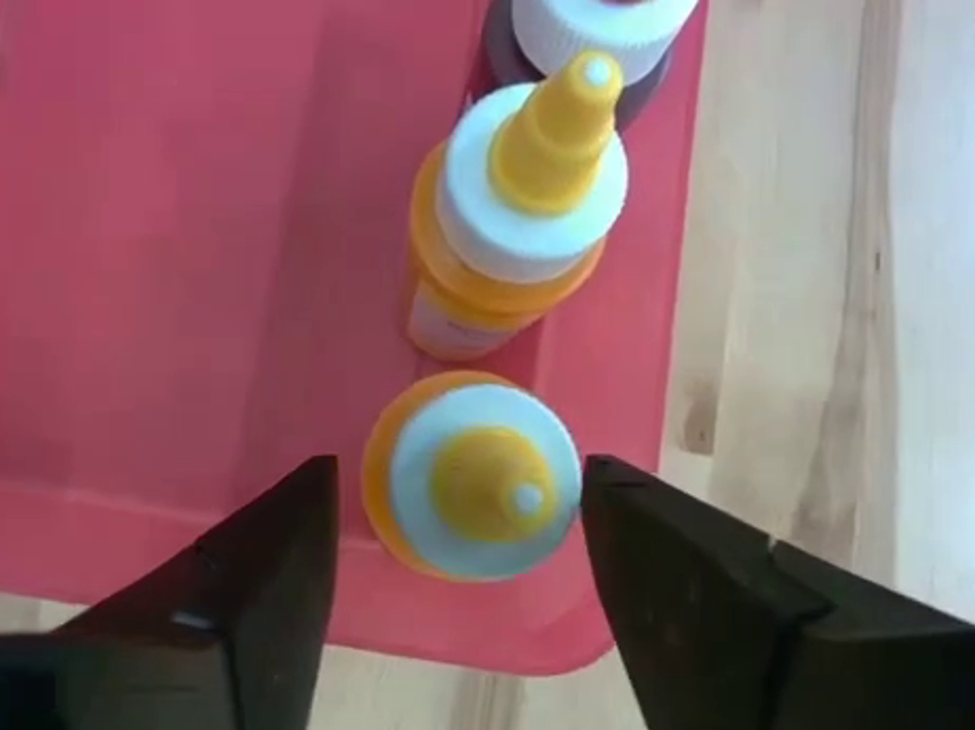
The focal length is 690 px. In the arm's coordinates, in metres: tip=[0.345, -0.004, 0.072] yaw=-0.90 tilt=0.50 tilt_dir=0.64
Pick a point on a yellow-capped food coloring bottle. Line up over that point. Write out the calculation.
Yellow-capped food coloring bottle: at (471, 473)
Where the gripper would land: (476, 496)
Gap right in the picture: about -0.002 m
Gap up in the picture: about 0.004 m
Picture right, in the arm's axes = (cos(yaw), sin(yaw)) = (cos(-0.90), sin(-0.90)) = (0.622, -0.783)
Picture up, in the arm's axes = (-sin(yaw), cos(yaw)) = (0.783, 0.622)
Move = gap right * picture right + gap up * picture up = -0.002 * (0.622, -0.783) + 0.004 * (0.783, 0.622) = (0.002, 0.004) m
New position = tip + move = (0.345, -0.004) + (0.002, 0.004) = (0.347, 0.000) m
Distance to move = sqrt(0.002^2 + 0.004^2) = 0.004 m
Already lined up (within 0.02 m)? 0.004 < 0.02, so yes
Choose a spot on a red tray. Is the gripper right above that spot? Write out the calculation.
Red tray: at (161, 275)
Where the gripper would land: (476, 496)
Gap right in the picture: about -0.079 m
Gap up in the picture: about 0.059 m
Picture right, in the arm's axes = (cos(yaw), sin(yaw)) = (cos(-0.90), sin(-0.90)) = (0.622, -0.783)
Picture up, in the arm's axes = (-sin(yaw), cos(yaw)) = (0.783, 0.622)
Move = gap right * picture right + gap up * picture up = -0.079 * (0.622, -0.783) + 0.059 * (0.783, 0.622) = (-0.003, 0.099) m
New position = tip + move = (0.345, -0.004) + (-0.003, 0.099) = (0.342, 0.095) m
Distance to move = sqrt((-0.003)^2 + 0.099^2) = 0.099 m
Lined up (within 0.02 m)? 0.099 >= 0.02, so no
